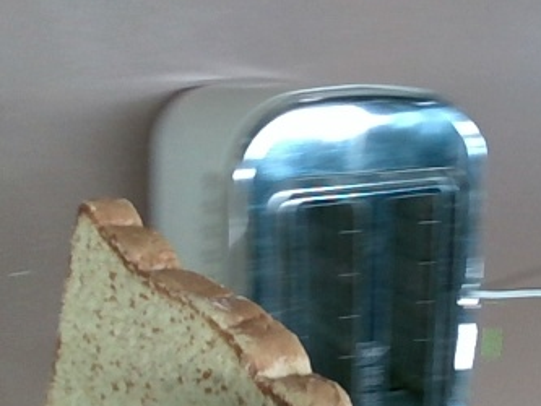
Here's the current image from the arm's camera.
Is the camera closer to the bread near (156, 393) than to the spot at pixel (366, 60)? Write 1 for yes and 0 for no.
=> 1
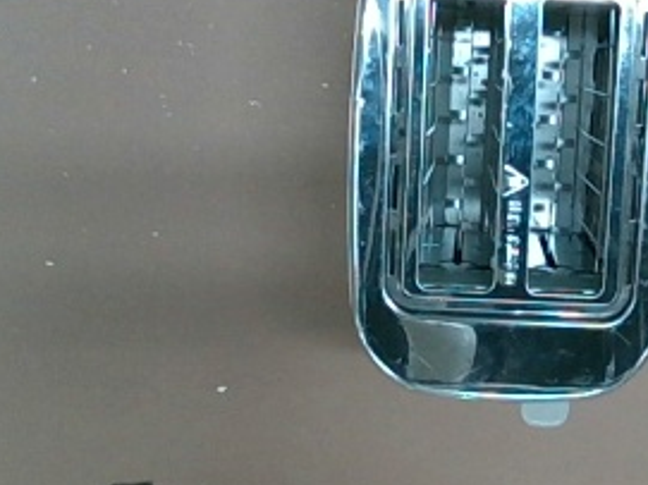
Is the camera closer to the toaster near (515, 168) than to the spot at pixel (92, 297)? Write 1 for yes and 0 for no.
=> 1
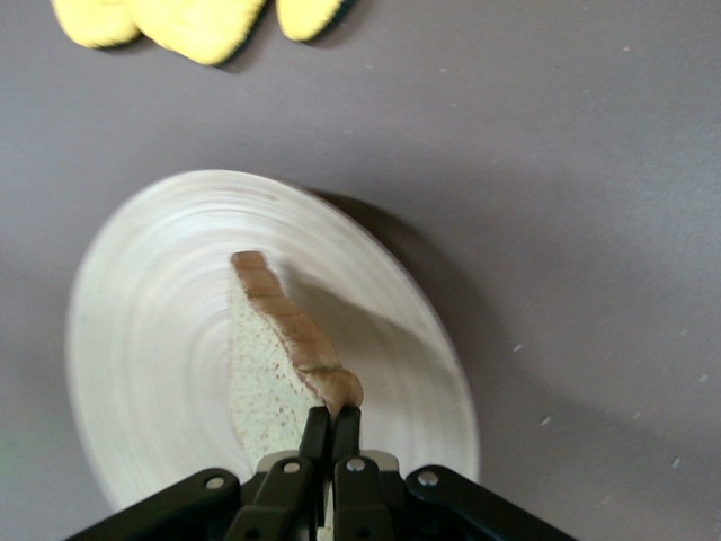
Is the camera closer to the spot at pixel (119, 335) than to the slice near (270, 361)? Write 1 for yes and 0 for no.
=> 0
